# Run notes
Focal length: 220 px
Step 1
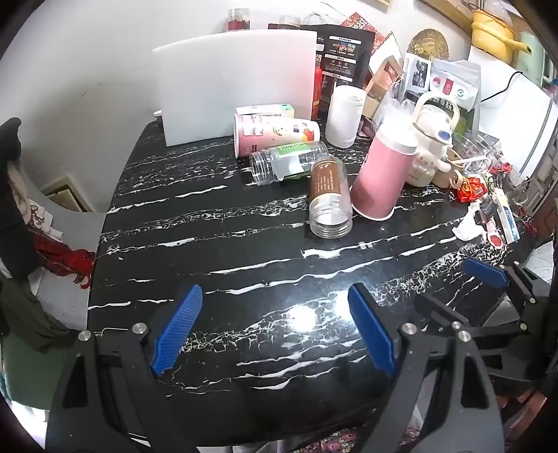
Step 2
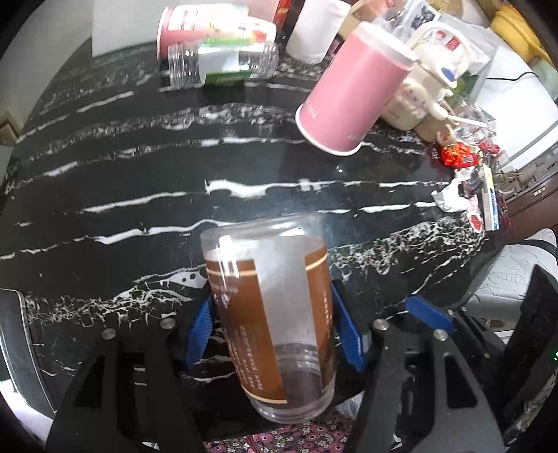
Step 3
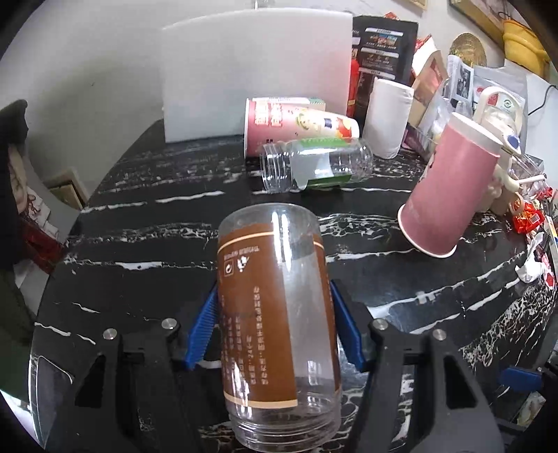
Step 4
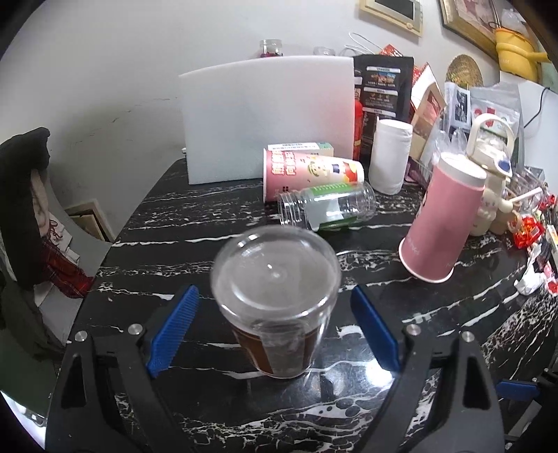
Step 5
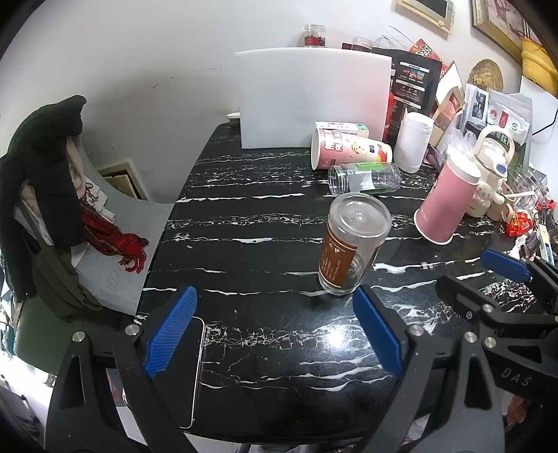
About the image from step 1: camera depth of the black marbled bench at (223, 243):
0.29 m
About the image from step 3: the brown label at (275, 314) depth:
0.08 m
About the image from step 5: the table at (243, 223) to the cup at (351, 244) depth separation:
0.17 m
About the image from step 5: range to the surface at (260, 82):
0.41 m
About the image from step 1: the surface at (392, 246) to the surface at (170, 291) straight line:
0.32 m
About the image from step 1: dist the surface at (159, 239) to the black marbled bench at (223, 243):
0.10 m
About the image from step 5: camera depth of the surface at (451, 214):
0.25 m
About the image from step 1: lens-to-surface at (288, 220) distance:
0.32 m
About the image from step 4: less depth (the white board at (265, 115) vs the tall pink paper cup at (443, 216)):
the tall pink paper cup
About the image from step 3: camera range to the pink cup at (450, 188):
0.14 m
